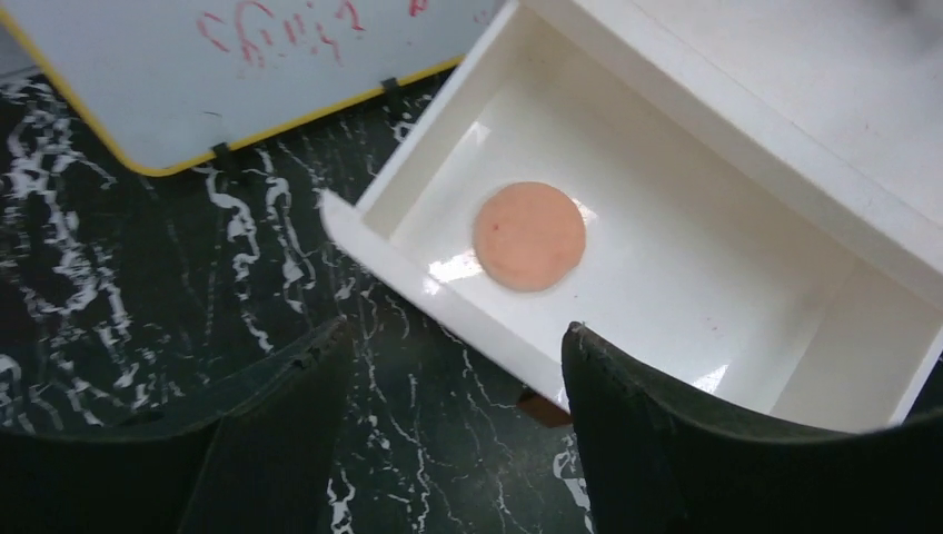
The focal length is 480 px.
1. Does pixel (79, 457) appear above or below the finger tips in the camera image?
Below.
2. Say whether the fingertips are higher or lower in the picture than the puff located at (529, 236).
Lower.
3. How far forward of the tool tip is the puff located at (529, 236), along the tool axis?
9.5cm.
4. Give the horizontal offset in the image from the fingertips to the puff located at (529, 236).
3.8cm right.
